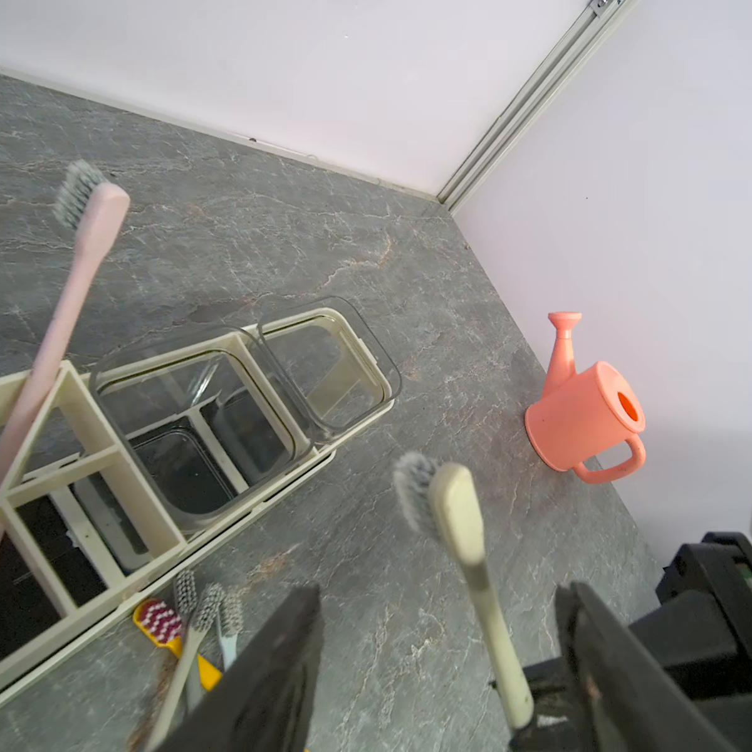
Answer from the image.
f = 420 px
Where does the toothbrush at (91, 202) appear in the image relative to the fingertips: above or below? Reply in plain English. In the image, the toothbrush at (91, 202) is above the fingertips.
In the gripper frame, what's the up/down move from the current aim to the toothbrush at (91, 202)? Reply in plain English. In the end effector frame, the vertical misalignment between the approach axis and the toothbrush at (91, 202) is 7.3 centimetres up.
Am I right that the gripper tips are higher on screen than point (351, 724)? Yes.
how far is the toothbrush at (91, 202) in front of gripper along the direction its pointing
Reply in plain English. The fingertips would draw even with the toothbrush at (91, 202) after a forward move of 7.7 centimetres.
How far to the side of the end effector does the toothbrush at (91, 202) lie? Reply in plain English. The lateral shift required before the jaws line up with the toothbrush at (91, 202) is 10.6 centimetres to the left.
